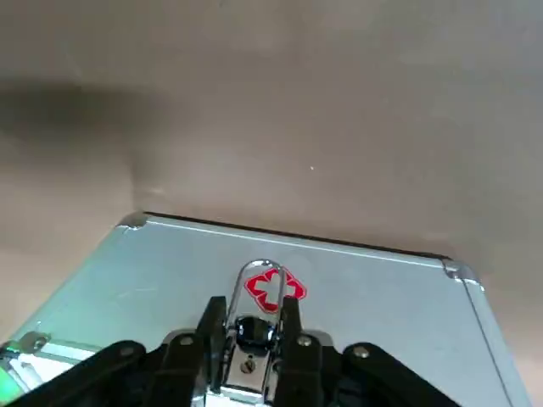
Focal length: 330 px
Euclidean distance, fingertips → the metal clasp at 248,332, in cm? Answer in JSON.
Answer:
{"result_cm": 1.4}
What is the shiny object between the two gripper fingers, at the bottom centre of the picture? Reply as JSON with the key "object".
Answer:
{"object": "metal latch with a wire loop"}
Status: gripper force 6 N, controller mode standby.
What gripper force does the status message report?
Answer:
6 N
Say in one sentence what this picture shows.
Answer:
A black robot gripper is positioned at the metal latch of a silver case resting on a brownish surface.
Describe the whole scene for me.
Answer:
A silver case with metal corner pieces sits on a plain, beige-brown surface. Black gripper fingers reach in from the bottom, close to a metal latch with a wire loop. A red and white emblem shows behind the loop, and there is a green glow at the lower left.
